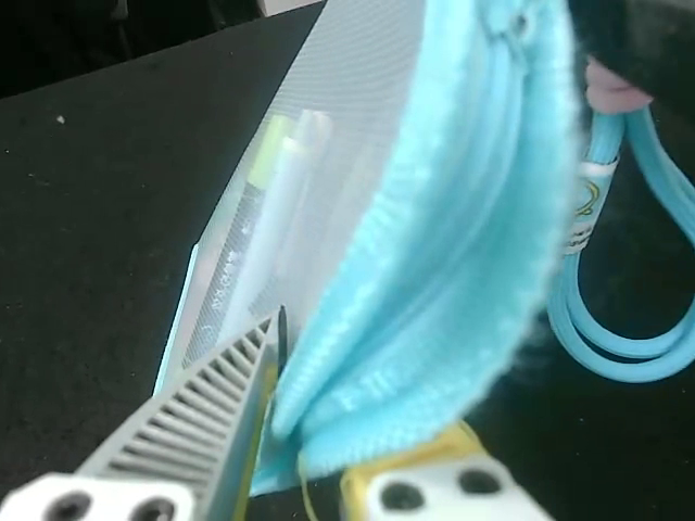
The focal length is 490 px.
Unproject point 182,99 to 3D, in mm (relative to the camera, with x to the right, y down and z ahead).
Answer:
(-115, -118, 375)

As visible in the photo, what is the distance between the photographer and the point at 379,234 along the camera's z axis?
0.083m

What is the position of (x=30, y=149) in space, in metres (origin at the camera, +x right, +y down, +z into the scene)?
(-0.221, -0.076, 0.359)

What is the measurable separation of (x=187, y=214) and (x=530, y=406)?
21.5cm

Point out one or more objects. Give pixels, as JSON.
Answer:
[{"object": "zip band", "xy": [434, 217]}]

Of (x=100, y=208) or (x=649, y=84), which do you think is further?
(x=100, y=208)

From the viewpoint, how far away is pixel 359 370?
0.090m

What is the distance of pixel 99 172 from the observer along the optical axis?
335 millimetres

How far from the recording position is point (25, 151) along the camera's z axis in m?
0.358

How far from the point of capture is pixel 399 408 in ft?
0.281

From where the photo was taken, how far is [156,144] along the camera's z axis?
34.6 centimetres

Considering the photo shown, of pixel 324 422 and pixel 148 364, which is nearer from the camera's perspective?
pixel 324 422

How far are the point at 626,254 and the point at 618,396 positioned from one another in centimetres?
7.6

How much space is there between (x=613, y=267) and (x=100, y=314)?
264 millimetres

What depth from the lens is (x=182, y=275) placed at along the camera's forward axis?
0.898 ft

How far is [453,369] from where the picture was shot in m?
0.086

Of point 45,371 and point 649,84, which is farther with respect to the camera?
point 45,371

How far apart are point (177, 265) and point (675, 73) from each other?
24.5 centimetres
